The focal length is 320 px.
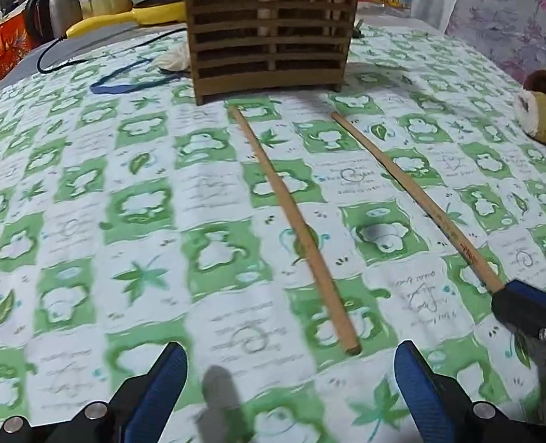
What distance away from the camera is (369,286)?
6.09 inches

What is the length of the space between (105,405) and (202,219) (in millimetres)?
122

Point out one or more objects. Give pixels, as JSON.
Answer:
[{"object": "black cord", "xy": [75, 62]}]

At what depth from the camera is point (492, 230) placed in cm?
18.1

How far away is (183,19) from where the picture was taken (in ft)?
1.67

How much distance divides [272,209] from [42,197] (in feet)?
0.57

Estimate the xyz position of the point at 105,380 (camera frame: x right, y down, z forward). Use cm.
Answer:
(-7.9, 7.0, 11.9)

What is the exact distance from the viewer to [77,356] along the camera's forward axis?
12.4cm

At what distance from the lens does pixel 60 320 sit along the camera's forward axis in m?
0.14

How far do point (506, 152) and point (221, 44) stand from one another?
28.0cm

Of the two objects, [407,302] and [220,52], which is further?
[220,52]

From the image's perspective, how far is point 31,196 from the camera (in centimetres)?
19.4

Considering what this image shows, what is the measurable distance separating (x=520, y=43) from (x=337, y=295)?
28.81 inches

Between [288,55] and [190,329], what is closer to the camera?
[190,329]

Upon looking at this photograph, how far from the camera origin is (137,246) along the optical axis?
167 mm

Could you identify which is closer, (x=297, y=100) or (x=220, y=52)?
(x=220, y=52)

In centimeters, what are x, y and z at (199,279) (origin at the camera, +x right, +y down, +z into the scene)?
(-3.7, 2.9, 15.6)

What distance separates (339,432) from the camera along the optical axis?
0.11 m
